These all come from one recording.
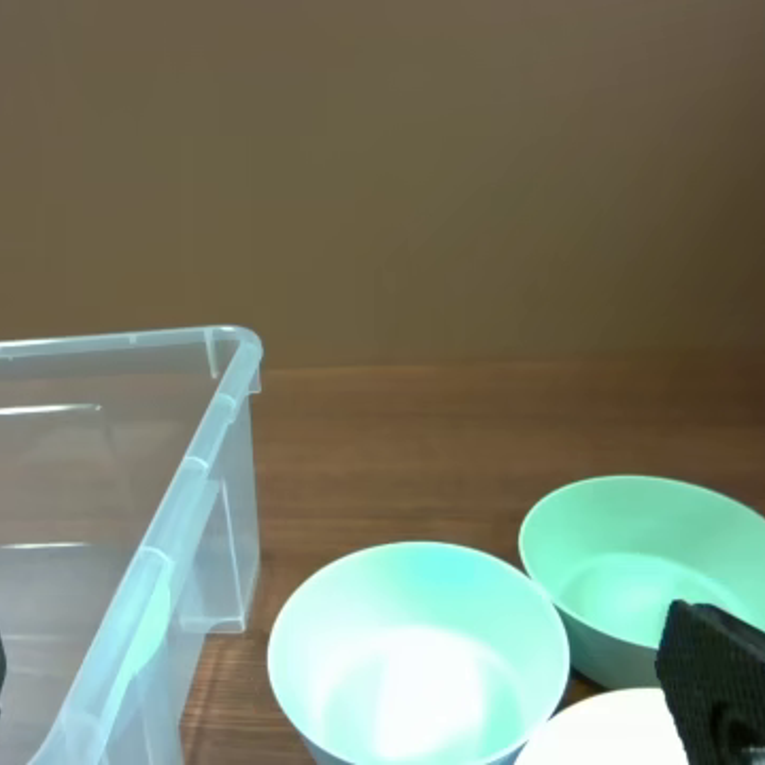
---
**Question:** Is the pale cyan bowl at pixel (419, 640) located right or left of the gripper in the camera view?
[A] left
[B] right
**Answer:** B

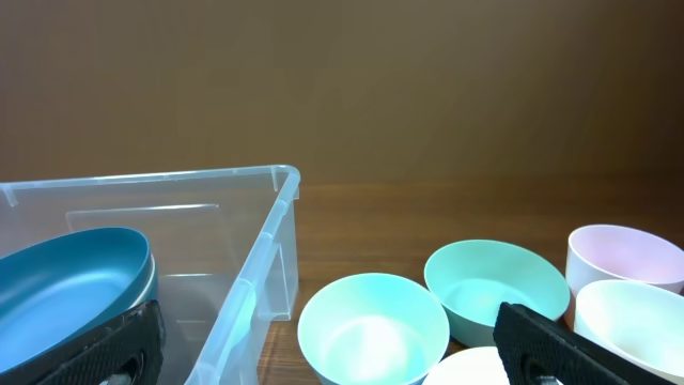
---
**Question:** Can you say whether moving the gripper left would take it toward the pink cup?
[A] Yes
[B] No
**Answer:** B

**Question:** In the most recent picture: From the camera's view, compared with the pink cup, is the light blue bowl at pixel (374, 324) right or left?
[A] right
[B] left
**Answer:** B

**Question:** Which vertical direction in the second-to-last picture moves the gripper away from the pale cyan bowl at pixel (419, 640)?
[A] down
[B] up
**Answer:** B

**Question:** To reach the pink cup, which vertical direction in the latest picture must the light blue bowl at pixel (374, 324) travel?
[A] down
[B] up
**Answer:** B

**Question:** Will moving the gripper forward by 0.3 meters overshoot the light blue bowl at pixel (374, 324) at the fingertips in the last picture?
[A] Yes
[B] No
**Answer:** A

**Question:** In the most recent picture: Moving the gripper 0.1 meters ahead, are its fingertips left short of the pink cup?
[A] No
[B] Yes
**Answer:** B

